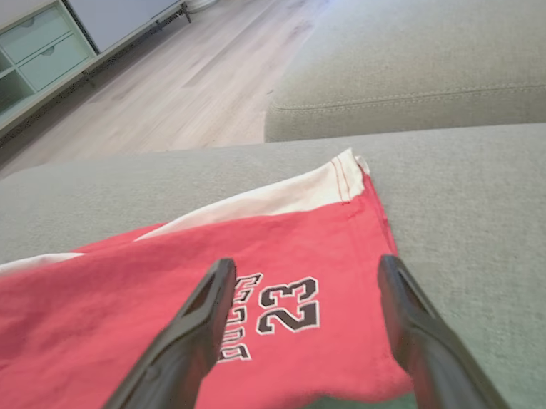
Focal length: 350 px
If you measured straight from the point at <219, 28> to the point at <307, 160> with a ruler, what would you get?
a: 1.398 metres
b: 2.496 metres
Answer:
b: 2.496 metres
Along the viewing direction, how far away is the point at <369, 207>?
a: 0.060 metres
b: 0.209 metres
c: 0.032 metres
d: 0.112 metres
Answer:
b: 0.209 metres
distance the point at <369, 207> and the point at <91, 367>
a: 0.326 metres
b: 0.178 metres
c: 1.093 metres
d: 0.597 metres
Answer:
b: 0.178 metres
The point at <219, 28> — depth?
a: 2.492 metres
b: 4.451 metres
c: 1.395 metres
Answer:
a: 2.492 metres
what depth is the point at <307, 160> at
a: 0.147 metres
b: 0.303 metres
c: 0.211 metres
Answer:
b: 0.303 metres
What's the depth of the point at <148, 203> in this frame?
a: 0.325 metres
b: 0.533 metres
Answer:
a: 0.325 metres
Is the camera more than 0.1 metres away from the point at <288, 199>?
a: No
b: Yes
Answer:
b: Yes
